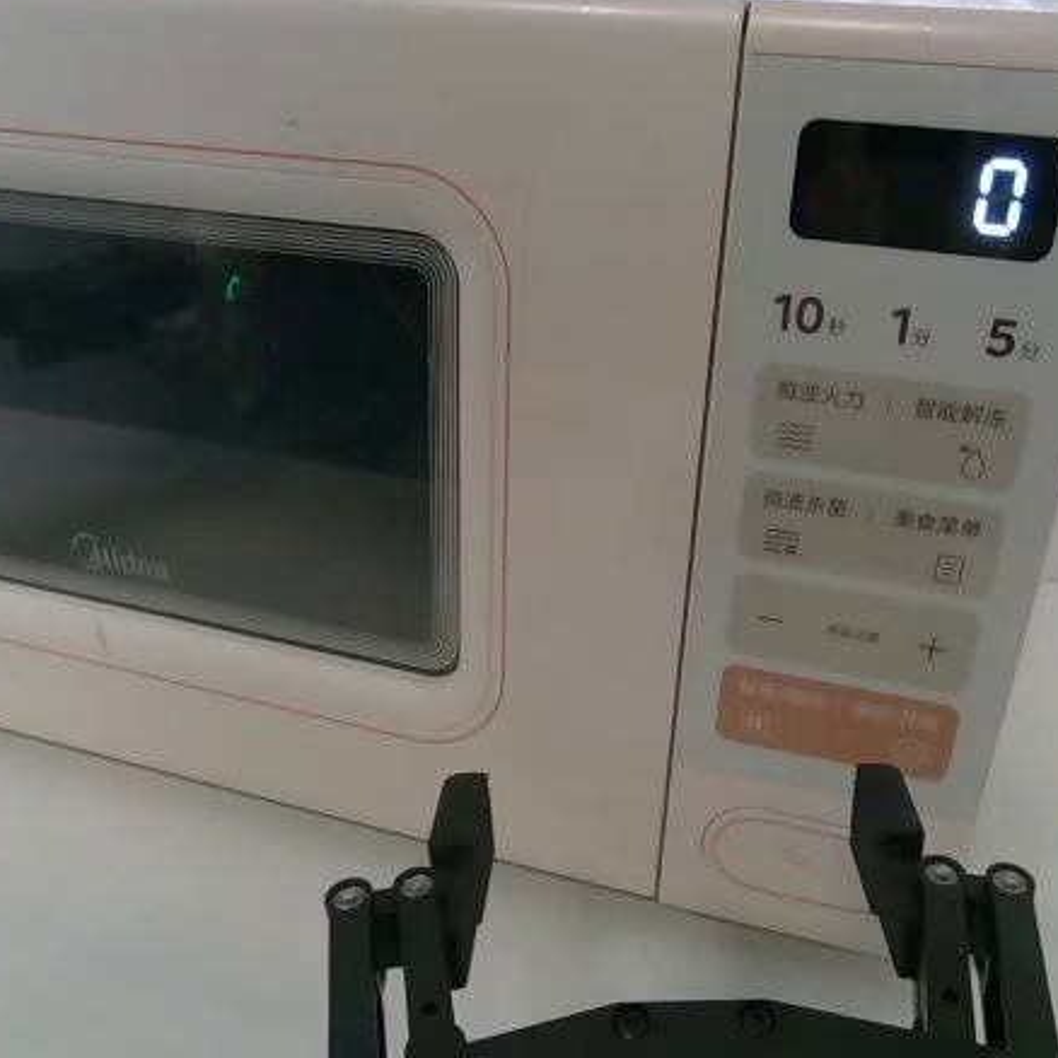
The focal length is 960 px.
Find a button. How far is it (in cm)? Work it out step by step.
Pixel: (926, 431)
Opposite edges: (757, 409), (1023, 445)
Apparent size = sqrt((1023 - 757)**2 + (445 - 409)**2) = 268 px
Actual size ~ 5.7 cm
Depth = focal length * actual size / apparent size = 960 * 5.7 / 268 = 20.4 cm
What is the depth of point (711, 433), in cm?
22.0
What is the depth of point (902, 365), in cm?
20.4
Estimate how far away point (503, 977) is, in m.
0.27
